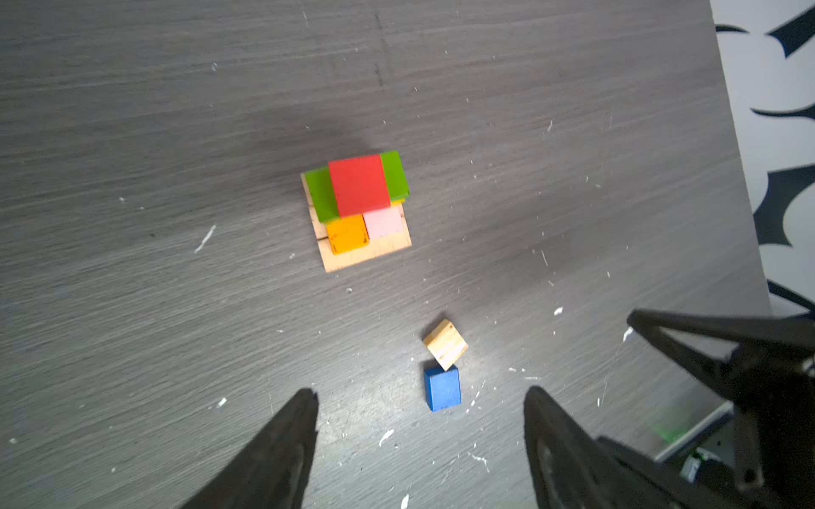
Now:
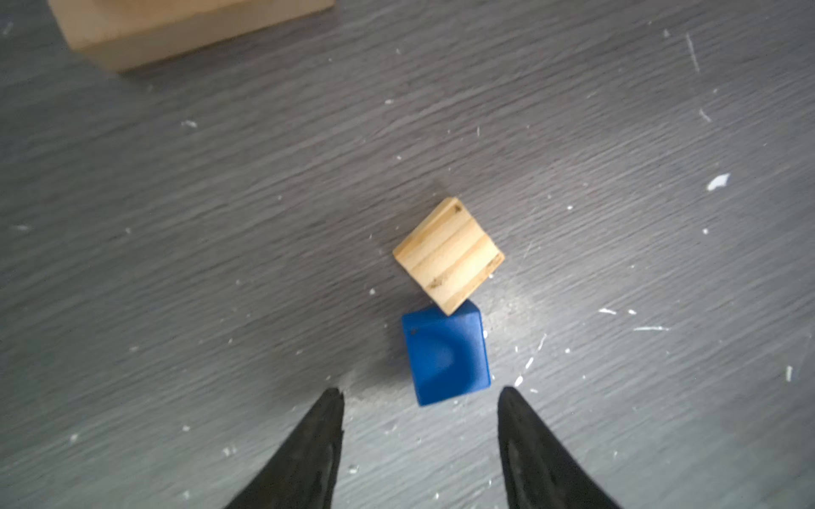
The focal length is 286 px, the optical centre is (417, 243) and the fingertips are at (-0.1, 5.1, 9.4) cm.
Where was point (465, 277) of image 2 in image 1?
[454, 354]
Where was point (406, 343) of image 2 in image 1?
[426, 383]
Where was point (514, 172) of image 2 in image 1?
[472, 307]
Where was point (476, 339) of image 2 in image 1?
[456, 381]
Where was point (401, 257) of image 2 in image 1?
[429, 346]
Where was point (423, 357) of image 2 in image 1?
[435, 389]
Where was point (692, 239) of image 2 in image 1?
[548, 336]
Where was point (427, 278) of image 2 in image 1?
[438, 354]
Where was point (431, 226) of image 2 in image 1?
[441, 332]
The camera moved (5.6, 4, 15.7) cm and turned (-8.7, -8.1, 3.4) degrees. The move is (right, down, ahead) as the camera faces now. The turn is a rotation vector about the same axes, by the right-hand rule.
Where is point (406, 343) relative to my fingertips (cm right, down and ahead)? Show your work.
In image 1: (426, 383)
Lens distortion: small
Without the rotation = (426, 383) rotated by (8.7, 8.1, -3.4) degrees = (472, 332)
Parallax in x = 472 - 406 = 66 px
Pixels from centre = 472 - 417 = 55 px
Depth = (focal length * move right - pixels from centre * move ahead) / parallax = (286 * 5.6 - 55 * 15.7) / 66 = (1601.6 - 863.5) / 66 = 738.1 / 66 = 11.2 cm
Right of the camera ~ -0.4 cm
Down from the camera ~ 3.7 cm
From the fingertips = (right, down, depth) - fingertips = (-0.4, 3.7, 11.2) - (-0.1, 5.1, 9.4) = (-0.3, -1.4, 1.8) cm
Between the fingers? no
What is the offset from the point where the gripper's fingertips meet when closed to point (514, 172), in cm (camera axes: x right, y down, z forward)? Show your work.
In image 1: (472, 307)
Lens distortion: small, but non-square pixels can throw off triangulation
Depth ~ 11.9 cm
Right of the camera ~ 4.0 cm
Down from the camera ~ -2.7 cm
From the fingertips = (right, down, depth) - fingertips = (4.0, -2.7, 11.9) - (-0.1, 5.1, 9.4) = (4.1, -7.8, 2.5) cm
Between the fingers? no
